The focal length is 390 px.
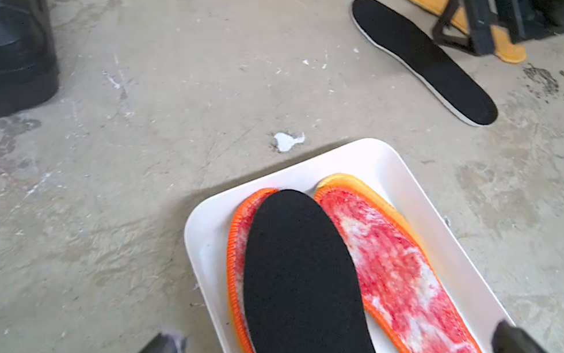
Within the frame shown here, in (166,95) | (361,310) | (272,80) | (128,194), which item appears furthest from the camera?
(272,80)

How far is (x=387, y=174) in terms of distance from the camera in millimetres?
360

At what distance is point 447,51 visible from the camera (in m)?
0.483

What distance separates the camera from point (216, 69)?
0.413m

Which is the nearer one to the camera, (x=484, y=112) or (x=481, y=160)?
(x=481, y=160)

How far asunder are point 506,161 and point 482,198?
0.066 m

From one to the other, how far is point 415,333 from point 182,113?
0.882ft

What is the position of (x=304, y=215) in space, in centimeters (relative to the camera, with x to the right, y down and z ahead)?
(1.9, 2.6, 29.7)

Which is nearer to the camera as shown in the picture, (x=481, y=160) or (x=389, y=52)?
(x=481, y=160)

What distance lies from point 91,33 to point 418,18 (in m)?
0.403

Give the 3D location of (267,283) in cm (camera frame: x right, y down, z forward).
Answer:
(-0.7, 6.6, 27.7)

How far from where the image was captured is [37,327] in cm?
28.3

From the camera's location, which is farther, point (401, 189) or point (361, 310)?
point (401, 189)

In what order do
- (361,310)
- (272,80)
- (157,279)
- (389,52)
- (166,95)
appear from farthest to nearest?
(389,52), (272,80), (166,95), (157,279), (361,310)

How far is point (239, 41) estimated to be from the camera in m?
0.439

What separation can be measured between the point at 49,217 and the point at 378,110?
305 mm

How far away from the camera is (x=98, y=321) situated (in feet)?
0.944

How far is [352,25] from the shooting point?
1.587 ft

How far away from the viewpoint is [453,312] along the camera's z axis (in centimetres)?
29.3

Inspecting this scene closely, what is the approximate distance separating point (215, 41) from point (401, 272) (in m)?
0.299

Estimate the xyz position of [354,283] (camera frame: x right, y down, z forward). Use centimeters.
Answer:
(5.3, 6.9, 27.7)

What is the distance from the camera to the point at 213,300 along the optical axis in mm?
298

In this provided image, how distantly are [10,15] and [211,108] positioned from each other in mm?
158
